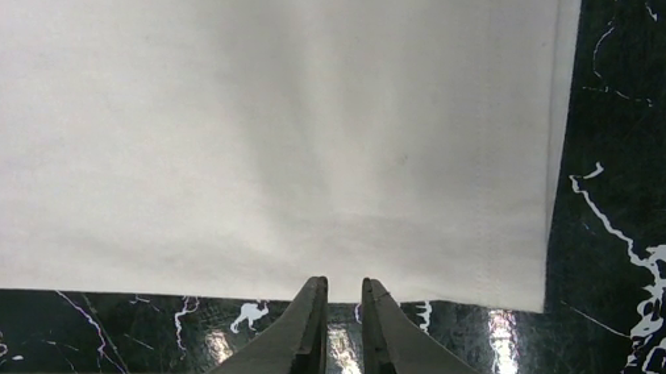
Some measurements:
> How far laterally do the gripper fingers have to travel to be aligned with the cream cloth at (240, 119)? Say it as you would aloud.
left: thirty-five millimetres
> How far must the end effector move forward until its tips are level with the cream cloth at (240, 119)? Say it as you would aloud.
fifty-eight millimetres
